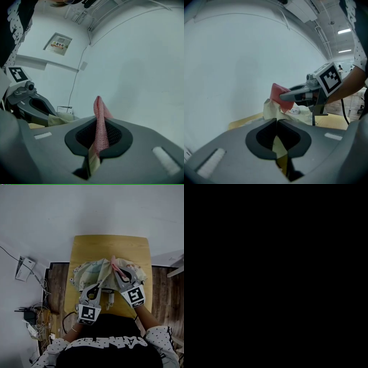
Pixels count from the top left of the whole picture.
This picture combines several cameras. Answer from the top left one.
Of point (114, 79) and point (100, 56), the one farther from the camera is point (100, 56).
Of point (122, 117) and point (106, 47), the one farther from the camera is point (106, 47).
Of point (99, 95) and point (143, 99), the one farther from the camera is point (99, 95).
